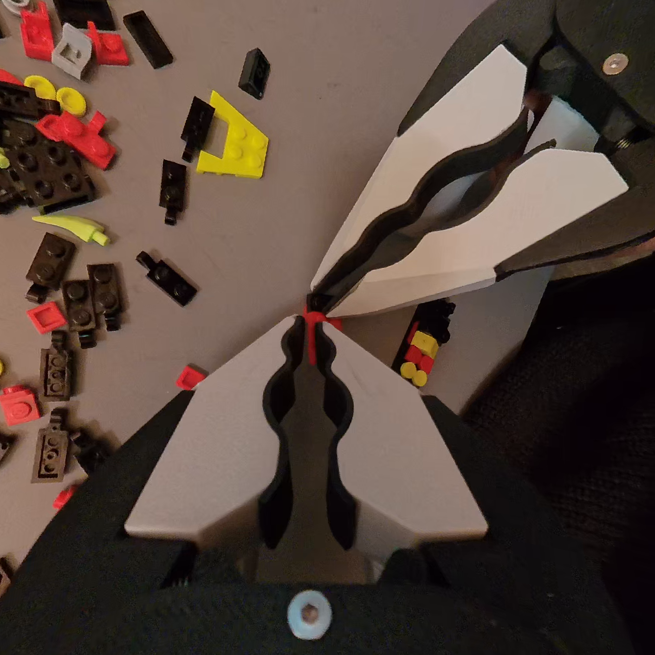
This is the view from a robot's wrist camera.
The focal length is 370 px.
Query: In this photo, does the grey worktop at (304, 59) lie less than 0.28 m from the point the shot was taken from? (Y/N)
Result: Y.
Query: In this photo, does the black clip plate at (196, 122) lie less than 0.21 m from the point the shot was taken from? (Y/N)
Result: Y.
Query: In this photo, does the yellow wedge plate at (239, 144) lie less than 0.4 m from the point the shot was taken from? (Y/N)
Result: Y.
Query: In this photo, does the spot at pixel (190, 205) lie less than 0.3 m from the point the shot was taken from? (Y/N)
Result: Y.
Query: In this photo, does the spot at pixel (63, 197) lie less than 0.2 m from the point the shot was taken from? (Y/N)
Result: Y.
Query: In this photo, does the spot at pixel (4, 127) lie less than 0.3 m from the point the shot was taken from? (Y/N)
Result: Y.
